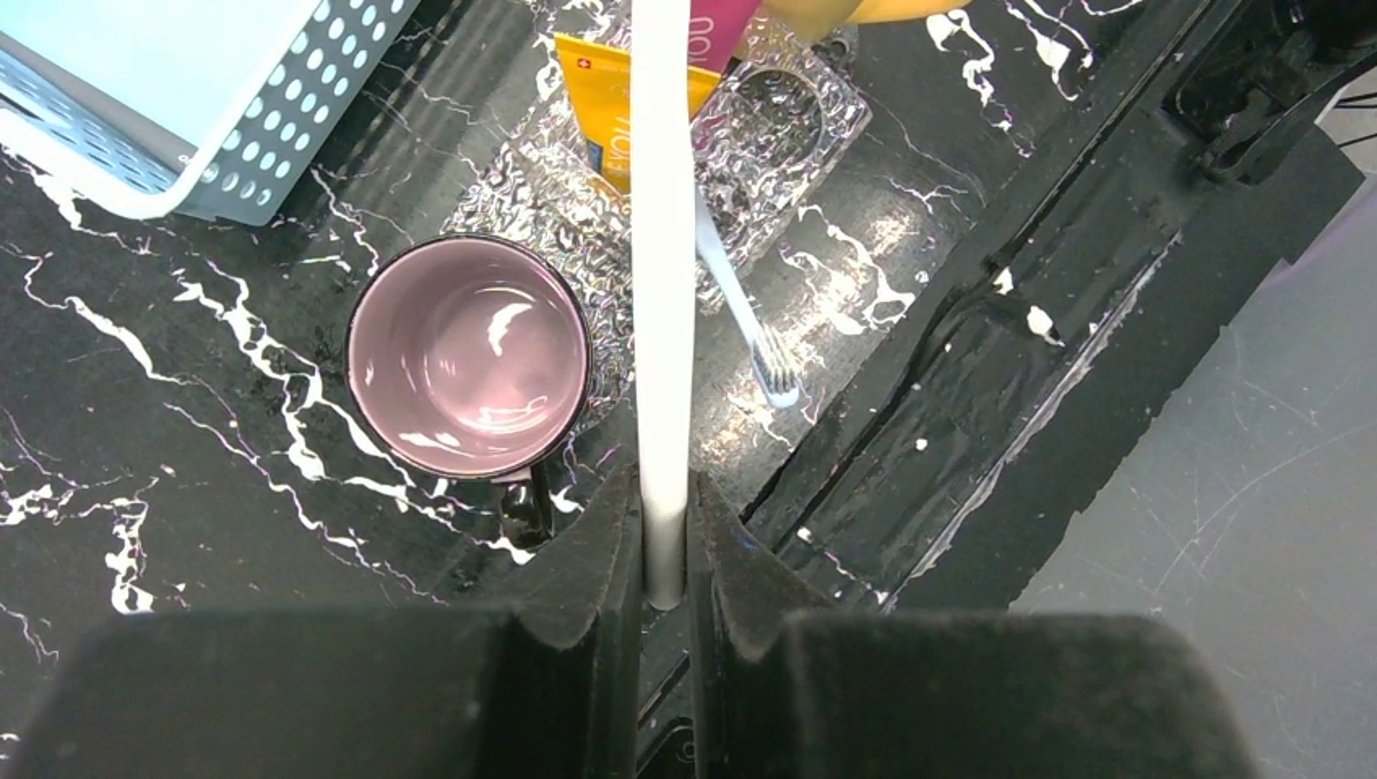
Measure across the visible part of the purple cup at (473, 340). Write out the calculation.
True size ≈ 8.9 cm
Edges: (438, 474), (500, 239)
Size in pixels = √((500 - 438)² + (474 - 239)²) = 243 px
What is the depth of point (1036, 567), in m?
0.38
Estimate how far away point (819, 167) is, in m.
0.27
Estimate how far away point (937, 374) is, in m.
0.37
